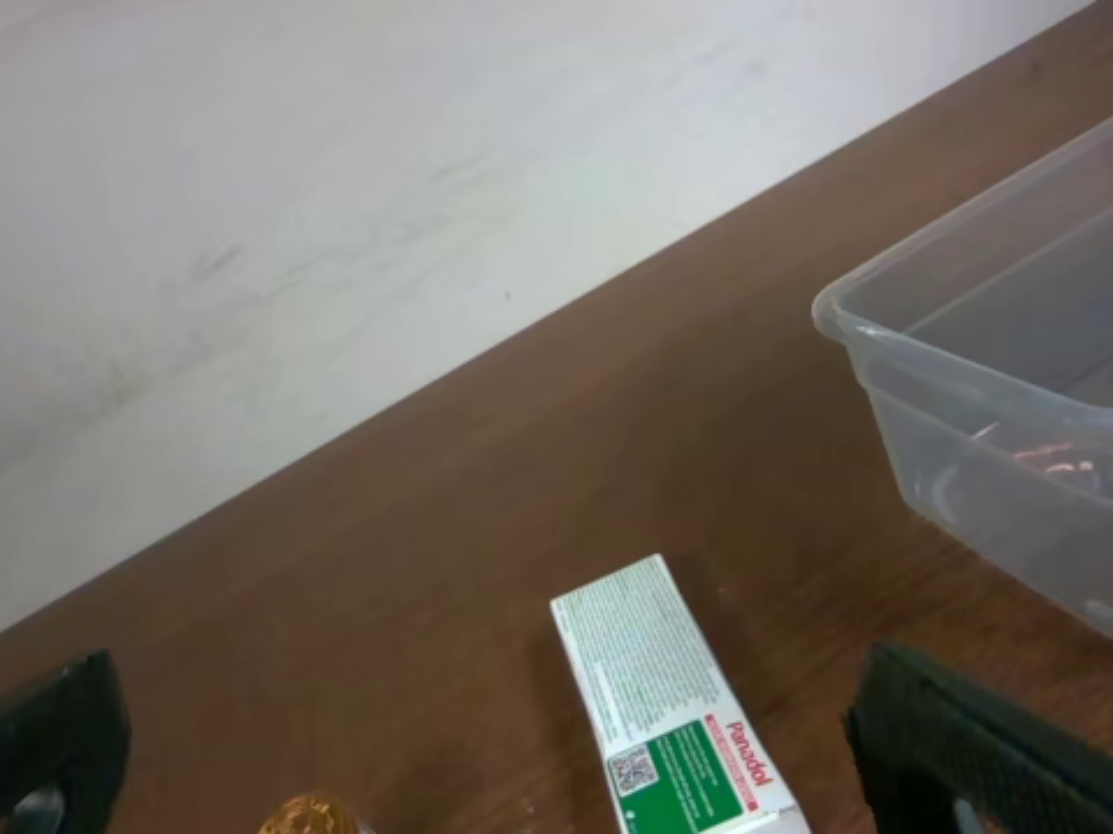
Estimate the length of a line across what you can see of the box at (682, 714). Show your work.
Physical size ≈ 4.7 cm
Edges: (601, 755), (728, 692)
Size in pixels = √((728 − 601)² + (755 − 692)²) = 142 px
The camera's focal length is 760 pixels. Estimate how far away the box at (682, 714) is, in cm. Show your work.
Distance = focal length × physical size ÷ size in pixels = 760 × 4.7 ÷ 142 = 25.2 cm
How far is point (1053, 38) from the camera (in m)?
0.634
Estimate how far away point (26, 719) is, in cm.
7.5
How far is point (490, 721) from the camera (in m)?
0.320
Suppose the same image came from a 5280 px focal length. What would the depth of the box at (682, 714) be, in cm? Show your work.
Distance = focal length × physical size ÷ size in pixels = 5280 × 4.7 ÷ 142 = 174.8 cm
